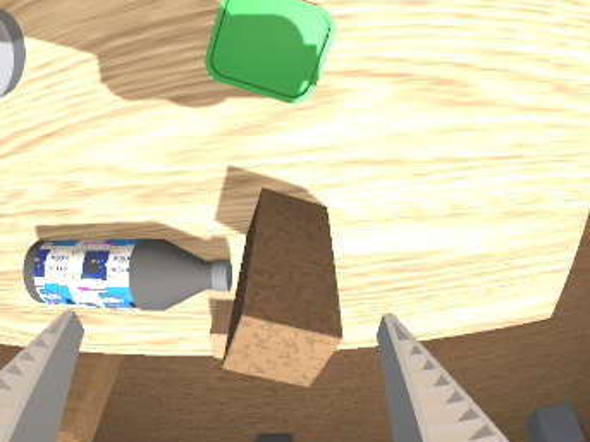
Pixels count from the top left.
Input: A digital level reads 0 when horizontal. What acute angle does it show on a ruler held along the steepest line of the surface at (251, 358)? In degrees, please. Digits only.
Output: 0
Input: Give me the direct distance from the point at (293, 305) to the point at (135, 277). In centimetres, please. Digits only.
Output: 16.0
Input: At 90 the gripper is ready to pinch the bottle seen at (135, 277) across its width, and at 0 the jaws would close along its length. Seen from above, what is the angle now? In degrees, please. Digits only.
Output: 4
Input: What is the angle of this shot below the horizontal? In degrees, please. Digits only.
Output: 58
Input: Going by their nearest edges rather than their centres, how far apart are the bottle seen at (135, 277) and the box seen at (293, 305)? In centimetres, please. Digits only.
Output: 1.4
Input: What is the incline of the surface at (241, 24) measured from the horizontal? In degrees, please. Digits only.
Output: 0
